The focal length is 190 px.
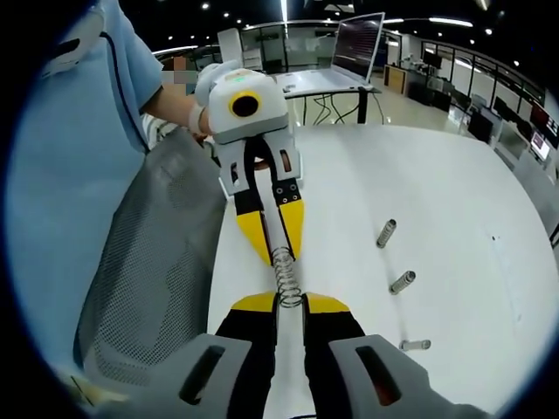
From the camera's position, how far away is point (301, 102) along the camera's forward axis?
105.76 inches

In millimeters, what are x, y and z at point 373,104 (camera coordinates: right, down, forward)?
(1535, -1946, 2621)

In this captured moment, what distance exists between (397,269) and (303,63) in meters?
5.860

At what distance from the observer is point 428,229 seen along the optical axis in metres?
0.265

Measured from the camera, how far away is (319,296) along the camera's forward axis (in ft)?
0.333

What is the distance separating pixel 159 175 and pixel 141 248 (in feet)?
0.422

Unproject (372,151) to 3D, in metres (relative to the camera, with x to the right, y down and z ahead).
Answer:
(0.221, -0.161, 0.424)

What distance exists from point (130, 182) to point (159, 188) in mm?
60

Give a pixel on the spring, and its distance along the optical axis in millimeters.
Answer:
[286, 271], 135 millimeters

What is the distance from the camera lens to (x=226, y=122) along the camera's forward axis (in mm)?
147

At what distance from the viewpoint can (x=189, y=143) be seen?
317 millimetres

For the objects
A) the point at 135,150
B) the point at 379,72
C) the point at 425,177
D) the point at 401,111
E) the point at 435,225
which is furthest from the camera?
the point at 379,72

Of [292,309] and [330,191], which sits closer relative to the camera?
[292,309]

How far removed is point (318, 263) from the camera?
0.851 ft

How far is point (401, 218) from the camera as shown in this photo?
0.288m

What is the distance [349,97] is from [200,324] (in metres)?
3.809

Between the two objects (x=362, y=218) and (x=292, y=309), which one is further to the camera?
(x=362, y=218)

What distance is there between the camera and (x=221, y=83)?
123mm
